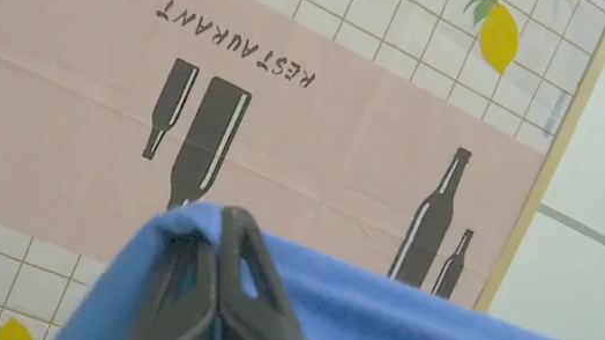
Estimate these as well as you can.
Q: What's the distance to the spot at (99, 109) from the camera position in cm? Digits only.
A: 57.6
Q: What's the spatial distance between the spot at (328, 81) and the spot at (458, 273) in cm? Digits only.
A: 30.6
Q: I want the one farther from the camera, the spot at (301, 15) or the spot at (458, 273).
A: spot at (458, 273)
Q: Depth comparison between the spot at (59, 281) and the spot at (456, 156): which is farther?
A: spot at (456, 156)
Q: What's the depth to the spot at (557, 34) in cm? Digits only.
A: 79.3
